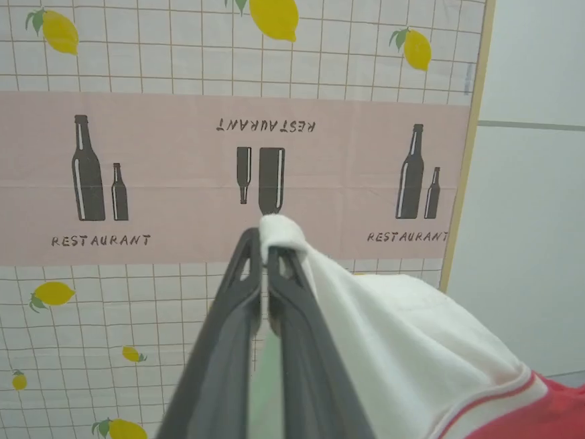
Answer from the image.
Report the depth value at the point at [525, 184]. Use mm. Digits only. -> 944
What's the as-the-crow-flies distance from the point at [440, 27] to the point at [88, 282] in mm? Digits only. -> 806
Is the point at [88, 282] more distant from the camera than 200 mm? -> Yes
Estimate depth: the point at [188, 94]. Use mm. Digits only. -> 537
